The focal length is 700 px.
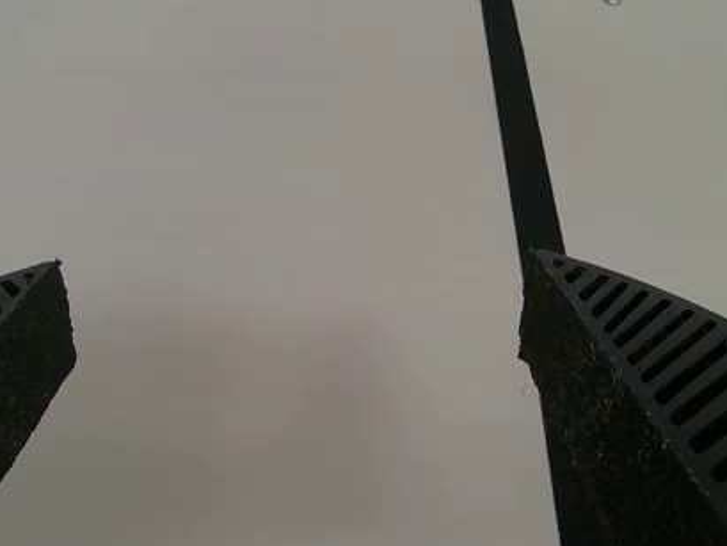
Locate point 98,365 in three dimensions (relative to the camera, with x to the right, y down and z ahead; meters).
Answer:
(-0.125, 0.043, 0.323)

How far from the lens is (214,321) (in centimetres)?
34.1

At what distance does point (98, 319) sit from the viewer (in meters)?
0.339

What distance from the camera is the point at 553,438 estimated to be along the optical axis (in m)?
0.305

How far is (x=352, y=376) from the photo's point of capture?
324 mm

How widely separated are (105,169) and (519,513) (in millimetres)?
293

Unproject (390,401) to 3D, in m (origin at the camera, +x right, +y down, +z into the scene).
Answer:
(0.012, 0.058, 0.316)

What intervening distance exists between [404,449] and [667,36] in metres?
0.377

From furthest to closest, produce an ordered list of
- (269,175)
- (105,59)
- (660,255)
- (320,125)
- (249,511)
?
(105,59) > (320,125) > (269,175) > (660,255) > (249,511)

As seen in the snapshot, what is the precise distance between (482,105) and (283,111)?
0.127 metres

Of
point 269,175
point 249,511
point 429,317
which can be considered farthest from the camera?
point 269,175

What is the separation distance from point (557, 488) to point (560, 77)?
290 millimetres

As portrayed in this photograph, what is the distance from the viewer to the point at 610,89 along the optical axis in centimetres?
46.5

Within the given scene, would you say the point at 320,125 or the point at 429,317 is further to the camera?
the point at 320,125

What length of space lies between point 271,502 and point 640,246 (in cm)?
23.6

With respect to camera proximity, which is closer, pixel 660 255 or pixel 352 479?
pixel 352 479

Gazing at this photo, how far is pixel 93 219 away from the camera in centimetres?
38.1

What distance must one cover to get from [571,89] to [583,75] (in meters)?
0.019

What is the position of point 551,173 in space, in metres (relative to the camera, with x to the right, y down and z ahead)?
(0.110, -0.058, 0.413)

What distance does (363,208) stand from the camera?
0.392 metres

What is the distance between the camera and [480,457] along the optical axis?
300 mm

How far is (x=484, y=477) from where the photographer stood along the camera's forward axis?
0.294m

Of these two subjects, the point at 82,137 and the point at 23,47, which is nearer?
the point at 82,137
